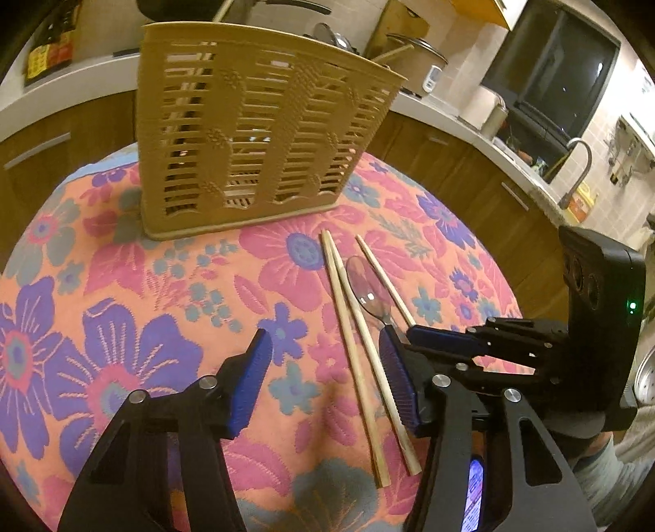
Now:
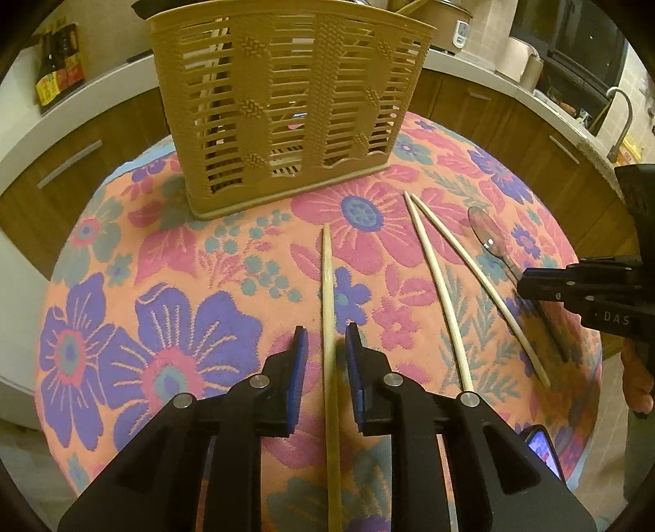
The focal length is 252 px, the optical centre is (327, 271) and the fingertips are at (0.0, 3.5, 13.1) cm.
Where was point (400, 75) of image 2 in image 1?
[362, 121]
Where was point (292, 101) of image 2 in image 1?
[255, 136]
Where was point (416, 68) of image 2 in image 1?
[379, 115]
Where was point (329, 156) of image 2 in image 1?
[281, 192]
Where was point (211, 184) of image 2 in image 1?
[166, 205]
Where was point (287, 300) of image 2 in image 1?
[228, 329]
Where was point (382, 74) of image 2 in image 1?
[345, 119]
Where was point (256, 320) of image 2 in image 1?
[198, 346]
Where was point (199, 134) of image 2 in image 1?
[163, 155]
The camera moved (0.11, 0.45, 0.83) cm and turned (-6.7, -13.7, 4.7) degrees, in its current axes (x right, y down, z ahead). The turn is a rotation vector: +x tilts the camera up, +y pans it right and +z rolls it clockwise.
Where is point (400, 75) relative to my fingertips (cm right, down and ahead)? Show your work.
Same point in image 1: (362, 121)
Lens distortion: too large to triangulate
Depth by eye ≈ 13.6 cm
Right of the camera ≈ 5.3 cm
Down from the camera ≈ -14.2 cm
Offset = (right, down, depth) − fingertips = (5.3, -14.2, 13.6) − (0.0, 3.5, 13.1) = (5.3, -17.7, 0.5) cm
Between the fingers? no
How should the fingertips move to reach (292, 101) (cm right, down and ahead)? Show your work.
Same point in image 1: (255, 136)
Lens distortion: too large to triangulate
Depth by eye ≈ 12.3 cm
Right of the camera ≈ -2.1 cm
Down from the camera ≈ -10.0 cm
Offset = (right, down, depth) − fingertips = (-2.1, -10.0, 12.3) − (0.0, 3.5, 13.1) = (-2.1, -13.5, -0.8) cm
Between the fingers? no
